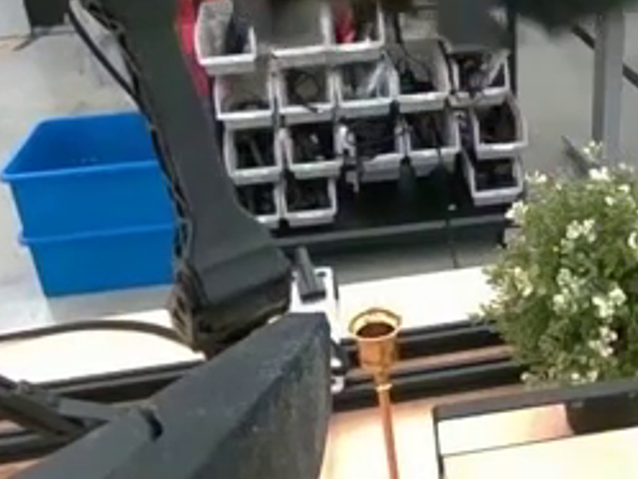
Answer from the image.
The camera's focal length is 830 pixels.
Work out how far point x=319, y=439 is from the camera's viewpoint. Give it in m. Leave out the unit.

0.10

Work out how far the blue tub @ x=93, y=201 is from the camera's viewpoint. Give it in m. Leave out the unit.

2.35

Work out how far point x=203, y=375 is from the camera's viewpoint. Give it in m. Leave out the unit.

0.09

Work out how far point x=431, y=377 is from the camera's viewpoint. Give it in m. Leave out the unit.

0.72

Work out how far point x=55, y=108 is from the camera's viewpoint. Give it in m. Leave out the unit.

3.88

